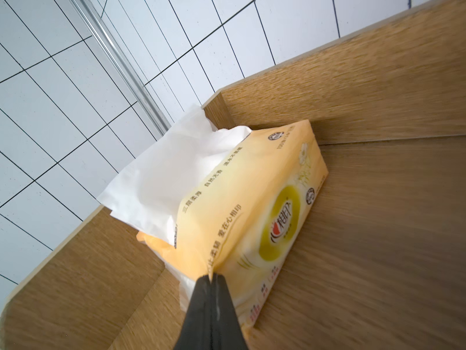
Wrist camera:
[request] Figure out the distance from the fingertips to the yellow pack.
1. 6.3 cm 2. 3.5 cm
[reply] 2
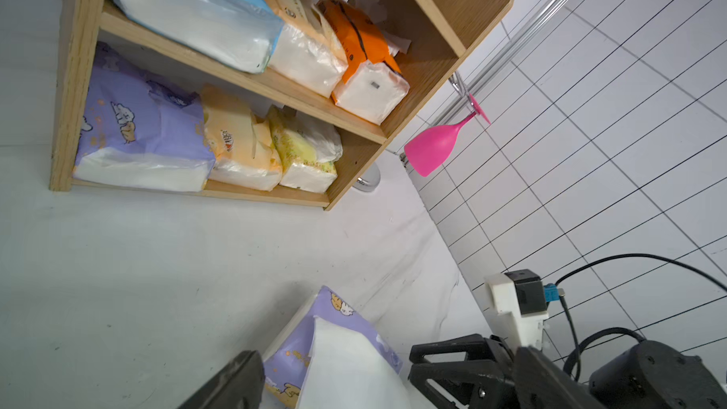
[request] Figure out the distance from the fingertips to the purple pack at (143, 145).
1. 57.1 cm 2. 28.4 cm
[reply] 2
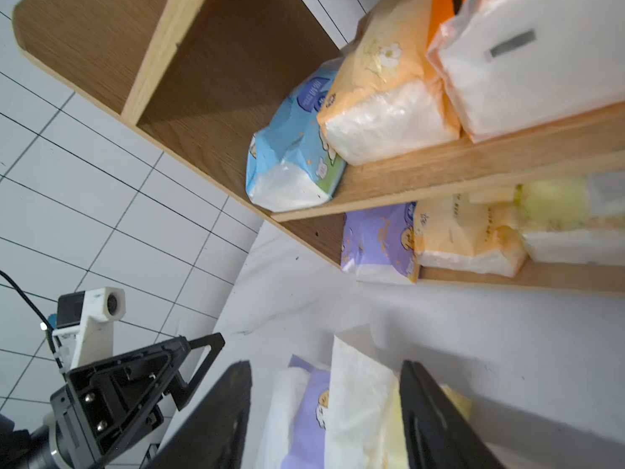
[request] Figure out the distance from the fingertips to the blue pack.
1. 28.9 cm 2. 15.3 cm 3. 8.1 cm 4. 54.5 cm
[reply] 2
